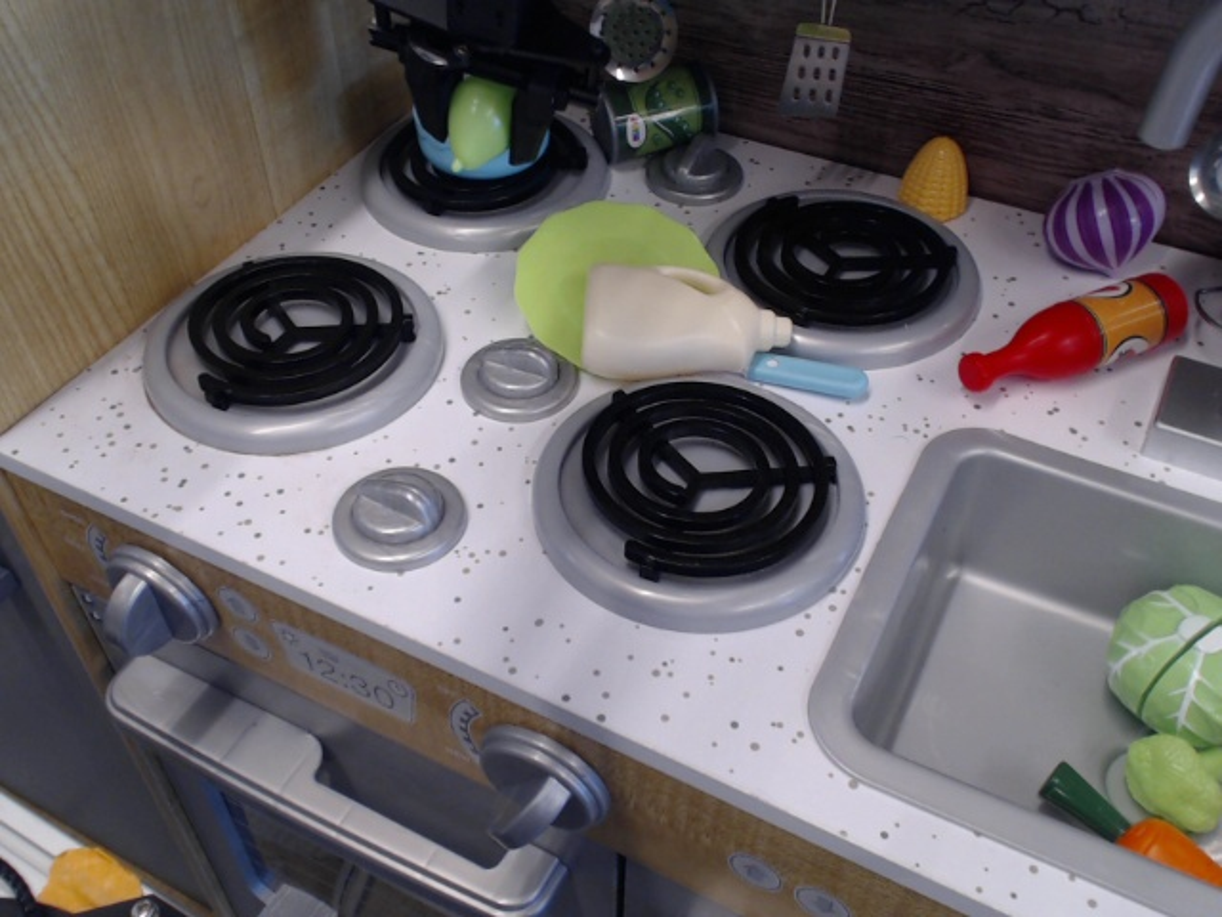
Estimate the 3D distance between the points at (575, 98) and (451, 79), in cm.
6.6
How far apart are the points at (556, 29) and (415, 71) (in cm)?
6.3
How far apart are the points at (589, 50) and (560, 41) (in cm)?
1.2
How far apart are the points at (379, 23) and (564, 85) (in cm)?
8.3
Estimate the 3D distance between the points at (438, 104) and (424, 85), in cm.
1.6
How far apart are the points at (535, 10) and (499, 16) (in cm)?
3.0
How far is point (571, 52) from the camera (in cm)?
47.1
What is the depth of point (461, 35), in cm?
46.8
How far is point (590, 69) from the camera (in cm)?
47.7
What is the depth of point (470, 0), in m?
0.45
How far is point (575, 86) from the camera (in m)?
0.49
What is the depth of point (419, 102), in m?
0.51
